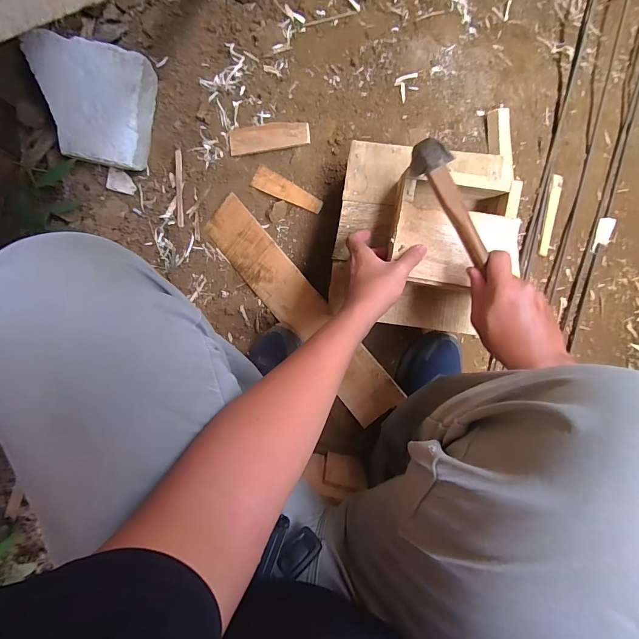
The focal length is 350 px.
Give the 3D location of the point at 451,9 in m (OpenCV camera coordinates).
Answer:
(0.243, -0.573, 0.649)

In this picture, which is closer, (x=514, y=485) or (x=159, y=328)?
(x=514, y=485)

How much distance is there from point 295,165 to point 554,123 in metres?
0.498

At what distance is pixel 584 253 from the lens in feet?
2.300

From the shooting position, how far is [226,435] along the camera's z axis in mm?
258

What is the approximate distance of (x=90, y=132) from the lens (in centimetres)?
63.2

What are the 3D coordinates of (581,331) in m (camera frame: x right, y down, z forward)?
(0.528, 0.024, 0.707)

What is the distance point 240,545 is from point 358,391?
39.6 centimetres

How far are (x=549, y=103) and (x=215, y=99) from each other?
25.00 inches

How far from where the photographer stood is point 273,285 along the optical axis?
0.651 m

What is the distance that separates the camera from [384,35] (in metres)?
0.640

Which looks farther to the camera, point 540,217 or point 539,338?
point 540,217

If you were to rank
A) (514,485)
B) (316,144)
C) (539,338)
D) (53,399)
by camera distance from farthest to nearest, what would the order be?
(316,144)
(539,338)
(53,399)
(514,485)

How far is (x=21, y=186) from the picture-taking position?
26.77 inches

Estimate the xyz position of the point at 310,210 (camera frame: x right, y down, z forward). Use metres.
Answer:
(-0.017, -0.201, 0.647)

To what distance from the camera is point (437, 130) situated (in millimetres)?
601

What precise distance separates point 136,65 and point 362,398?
27.94 inches

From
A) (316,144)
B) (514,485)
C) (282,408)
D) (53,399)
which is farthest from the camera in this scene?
(316,144)

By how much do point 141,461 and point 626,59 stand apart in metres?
1.125

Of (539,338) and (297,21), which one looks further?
(297,21)

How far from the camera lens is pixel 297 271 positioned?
62.9 centimetres

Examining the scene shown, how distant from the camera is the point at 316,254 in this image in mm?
647

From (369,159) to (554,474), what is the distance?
1.573 ft
